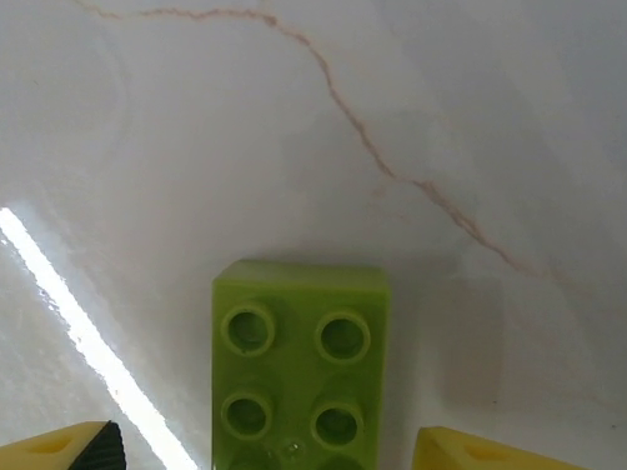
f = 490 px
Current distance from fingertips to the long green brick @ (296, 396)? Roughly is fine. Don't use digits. Twelve millimetres.
